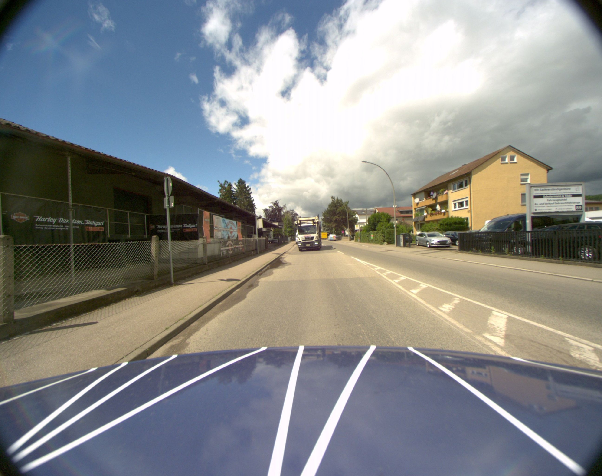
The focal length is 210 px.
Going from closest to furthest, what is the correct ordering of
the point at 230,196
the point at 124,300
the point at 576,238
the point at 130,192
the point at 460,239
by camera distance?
1. the point at 124,300
2. the point at 576,238
3. the point at 130,192
4. the point at 460,239
5. the point at 230,196

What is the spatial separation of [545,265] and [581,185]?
513 centimetres

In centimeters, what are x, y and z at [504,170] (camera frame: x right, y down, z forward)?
(2655, -922, 2772)

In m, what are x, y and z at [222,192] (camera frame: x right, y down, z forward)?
(-25.57, -15.46, 68.10)

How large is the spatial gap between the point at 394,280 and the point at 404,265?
4275 millimetres

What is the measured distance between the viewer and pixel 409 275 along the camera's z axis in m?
8.13

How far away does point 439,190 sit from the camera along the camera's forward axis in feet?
121

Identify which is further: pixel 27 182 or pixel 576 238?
pixel 576 238

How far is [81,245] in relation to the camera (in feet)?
24.4

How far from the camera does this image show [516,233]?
10.6 metres

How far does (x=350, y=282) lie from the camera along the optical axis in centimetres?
734

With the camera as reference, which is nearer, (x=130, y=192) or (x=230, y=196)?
(x=130, y=192)

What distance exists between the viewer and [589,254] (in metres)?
8.71

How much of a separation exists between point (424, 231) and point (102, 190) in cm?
3915

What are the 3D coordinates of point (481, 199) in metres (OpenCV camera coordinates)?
(23.61, -5.38, 27.80)

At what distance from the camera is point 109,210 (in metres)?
10.4

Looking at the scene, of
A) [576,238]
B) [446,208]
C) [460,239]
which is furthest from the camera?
[446,208]

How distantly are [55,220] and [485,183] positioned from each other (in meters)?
38.9

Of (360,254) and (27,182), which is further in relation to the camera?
(360,254)

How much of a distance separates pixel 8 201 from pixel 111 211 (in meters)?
3.64

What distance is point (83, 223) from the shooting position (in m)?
7.55

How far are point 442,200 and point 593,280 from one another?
30908mm

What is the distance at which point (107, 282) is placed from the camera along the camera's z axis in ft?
23.2
